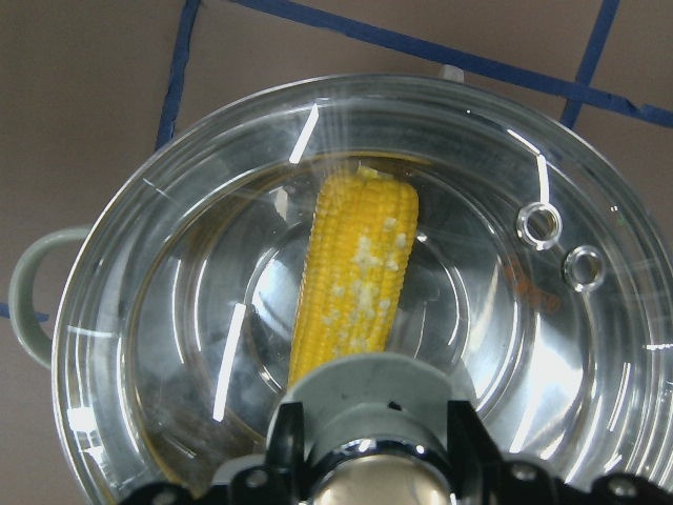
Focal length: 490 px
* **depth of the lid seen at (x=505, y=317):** 28 centimetres
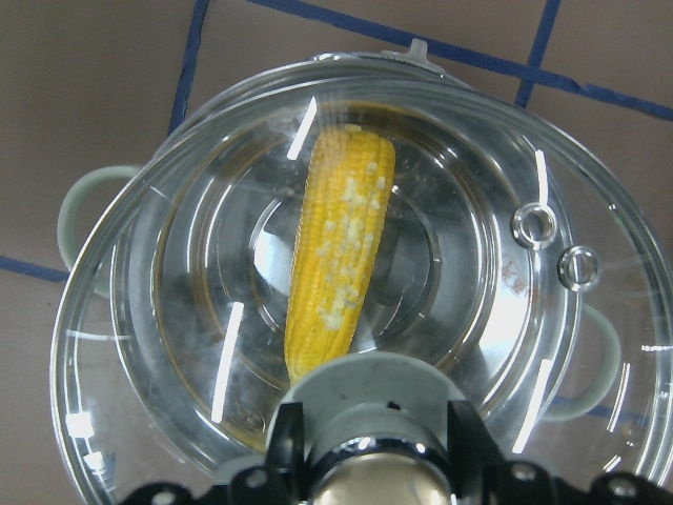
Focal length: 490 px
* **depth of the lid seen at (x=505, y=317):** 28 centimetres
